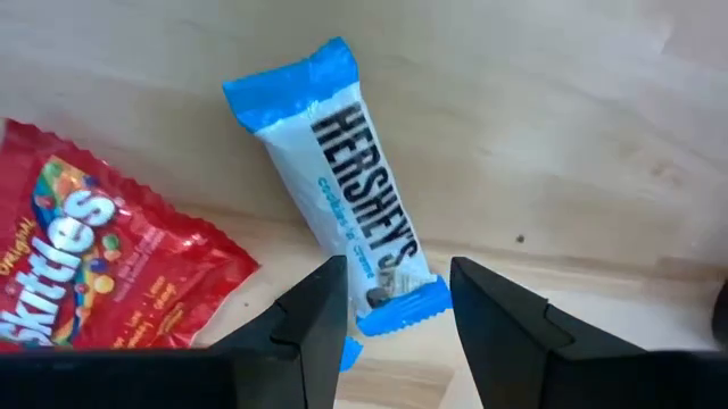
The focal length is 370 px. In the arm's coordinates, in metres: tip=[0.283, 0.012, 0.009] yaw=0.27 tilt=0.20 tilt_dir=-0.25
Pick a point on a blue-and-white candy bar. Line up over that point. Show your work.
Blue-and-white candy bar: at (340, 194)
Going straight down, the gripper lands at: (396, 261)
Offset right in the image ≈ -0.016 m
Offset up in the image ≈ 0.024 m
Image right, in the arm's axes = (cos(yaw), sin(yaw)) = (cos(0.27), sin(0.27)) = (0.964, 0.267)
Image up, in the arm's axes = (-sin(yaw), cos(yaw)) = (-0.267, 0.964)
Move = offset right × image right + offset up × image up = -0.016 × (0.964, 0.267) + 0.024 × (-0.267, 0.964) = (-0.022, 0.019) m
Goal = tip + move = (0.283, 0.012) + (-0.022, 0.019) = (0.261, 0.031) m
Length of the move = √((-0.022)² + 0.019²) = 0.029 m
Lined up before the move (within 0.02 m)? 0.029 ≥ 0.02, so no
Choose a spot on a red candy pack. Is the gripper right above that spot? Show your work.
Red candy pack: at (92, 261)
Going straight down, the gripper lands at: (396, 261)
Offset right in the image ≈ -0.086 m
Offset up in the image ≈ 0.007 m
Image right, in the arm's axes = (cos(yaw), sin(yaw)) = (cos(0.27), sin(0.27)) = (0.964, 0.267)
Image up, in the arm's axes = (-sin(yaw), cos(yaw)) = (-0.267, 0.964)
Move = offset right × image right + offset up × image up = -0.086 × (0.964, 0.267) + 0.007 × (-0.267, 0.964) = (-0.085, -0.016) m
Goal = tip + move = (0.283, 0.012) + (-0.085, -0.016) = (0.198, -0.004) m
Length of the move = √((-0.085)² + (-0.016)²) = 0.086 m
Lined up (within 0.02 m)? 0.086 ≥ 0.02, so no
